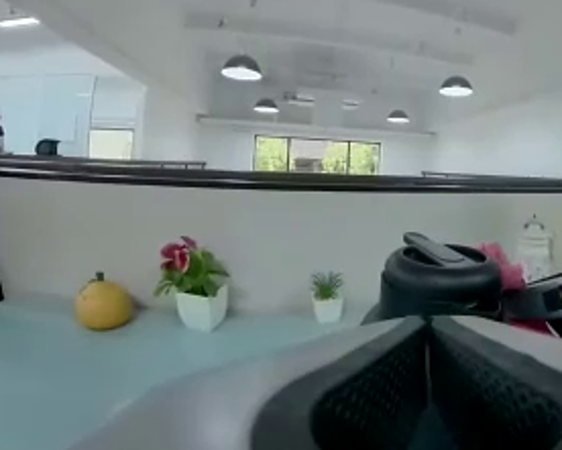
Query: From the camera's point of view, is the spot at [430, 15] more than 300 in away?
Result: No
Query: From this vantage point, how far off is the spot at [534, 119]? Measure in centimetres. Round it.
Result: 334 cm
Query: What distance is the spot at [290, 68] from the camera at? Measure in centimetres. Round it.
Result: 588 cm
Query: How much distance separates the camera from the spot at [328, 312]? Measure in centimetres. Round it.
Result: 57 cm
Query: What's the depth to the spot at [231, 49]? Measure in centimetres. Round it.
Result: 558 cm
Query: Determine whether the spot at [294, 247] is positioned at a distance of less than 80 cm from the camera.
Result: Yes
